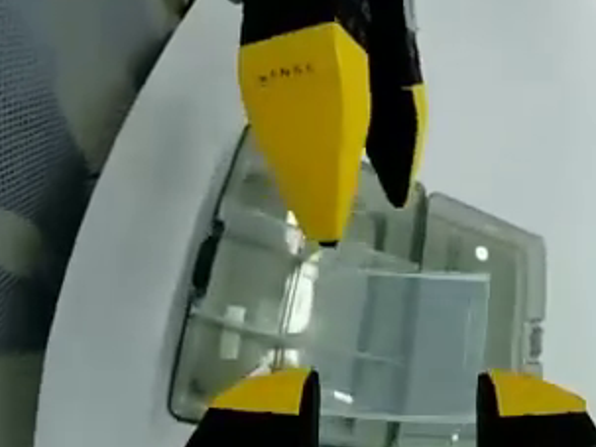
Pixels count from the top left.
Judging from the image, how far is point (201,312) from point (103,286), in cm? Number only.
7.5
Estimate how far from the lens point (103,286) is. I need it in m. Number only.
0.223
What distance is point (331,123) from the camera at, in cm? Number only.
8.2
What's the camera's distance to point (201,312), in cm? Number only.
19.3
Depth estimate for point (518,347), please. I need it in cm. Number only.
25.1
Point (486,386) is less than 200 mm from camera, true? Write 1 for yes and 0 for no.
1
